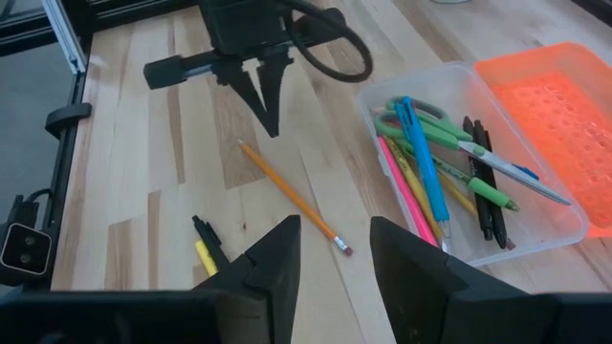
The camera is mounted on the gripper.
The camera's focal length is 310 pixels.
If a curtain were drawn across the photo starting from the left edge, would the green-handled scissors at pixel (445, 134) be hidden before the centre is? No.
Taking rightward in the camera view as positive, is the sideways position of the green-handled scissors minus that of the gripper positive or negative? Positive.
